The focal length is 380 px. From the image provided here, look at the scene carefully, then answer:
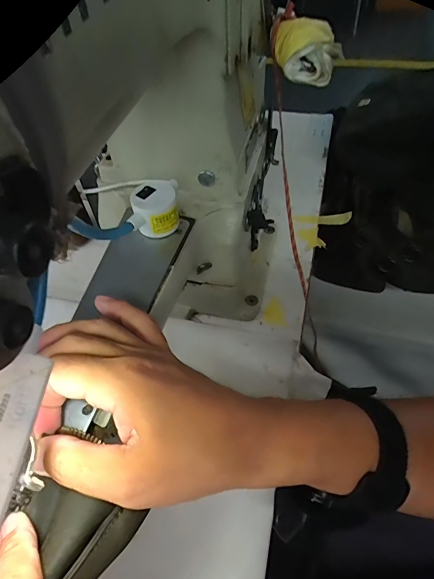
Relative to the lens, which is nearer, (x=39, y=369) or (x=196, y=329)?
(x=39, y=369)

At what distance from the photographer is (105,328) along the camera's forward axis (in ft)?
0.778

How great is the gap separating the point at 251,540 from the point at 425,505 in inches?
5.37

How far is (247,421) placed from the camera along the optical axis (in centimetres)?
19.4

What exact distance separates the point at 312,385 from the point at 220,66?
12.19 inches

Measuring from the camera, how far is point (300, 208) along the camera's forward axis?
0.567 metres

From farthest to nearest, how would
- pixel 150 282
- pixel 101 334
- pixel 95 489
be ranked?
1. pixel 150 282
2. pixel 101 334
3. pixel 95 489

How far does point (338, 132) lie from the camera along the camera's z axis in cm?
60.2

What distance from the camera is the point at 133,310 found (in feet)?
0.843

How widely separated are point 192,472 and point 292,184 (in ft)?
1.616

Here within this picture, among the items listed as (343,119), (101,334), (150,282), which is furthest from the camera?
(343,119)

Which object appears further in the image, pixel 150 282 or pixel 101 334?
pixel 150 282

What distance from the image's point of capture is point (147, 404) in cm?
18.6

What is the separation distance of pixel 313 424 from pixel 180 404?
0.079 m

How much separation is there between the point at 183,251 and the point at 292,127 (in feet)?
1.418

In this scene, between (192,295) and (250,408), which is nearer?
(250,408)

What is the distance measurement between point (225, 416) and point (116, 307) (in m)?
0.112

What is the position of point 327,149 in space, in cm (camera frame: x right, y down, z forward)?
(18.1, -22.9, 62.3)

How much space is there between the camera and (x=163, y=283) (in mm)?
294

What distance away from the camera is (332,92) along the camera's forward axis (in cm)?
67.9

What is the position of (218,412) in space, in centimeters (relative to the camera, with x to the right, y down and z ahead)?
(0.1, 6.2, 19.2)

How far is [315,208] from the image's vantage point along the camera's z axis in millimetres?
561

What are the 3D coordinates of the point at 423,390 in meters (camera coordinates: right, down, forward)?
(0.409, 0.199, 0.749)
